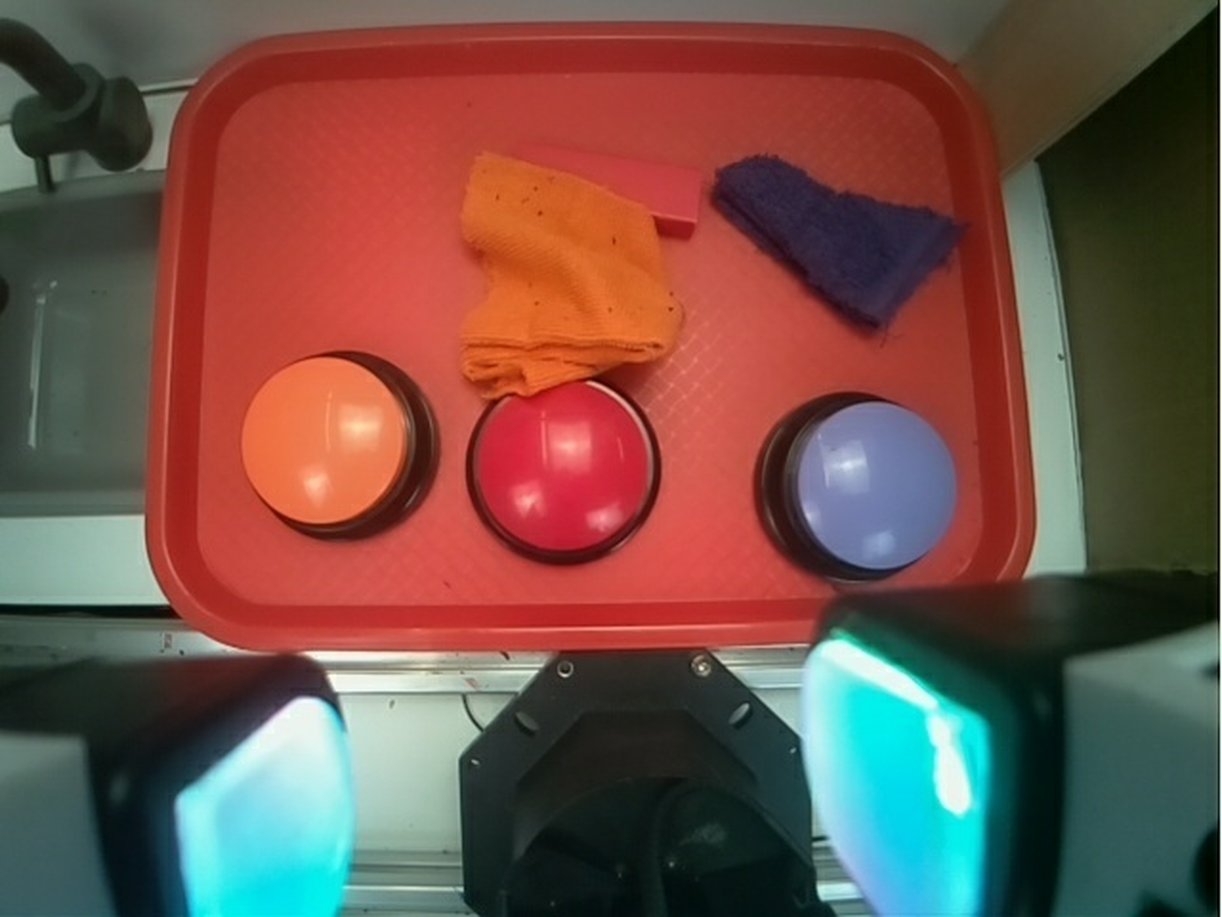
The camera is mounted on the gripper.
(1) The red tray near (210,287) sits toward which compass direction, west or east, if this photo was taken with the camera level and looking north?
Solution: West.
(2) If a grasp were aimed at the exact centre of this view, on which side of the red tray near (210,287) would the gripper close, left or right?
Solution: Right.
